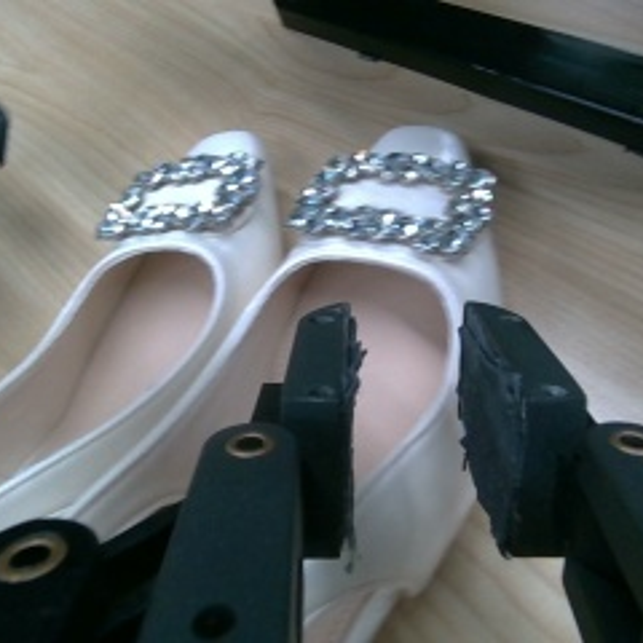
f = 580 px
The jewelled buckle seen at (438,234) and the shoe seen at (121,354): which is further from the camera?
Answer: the shoe
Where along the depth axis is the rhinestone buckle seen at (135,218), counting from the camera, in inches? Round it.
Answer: 8 inches
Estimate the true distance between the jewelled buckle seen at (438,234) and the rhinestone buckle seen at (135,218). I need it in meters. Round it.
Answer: 0.10 meters
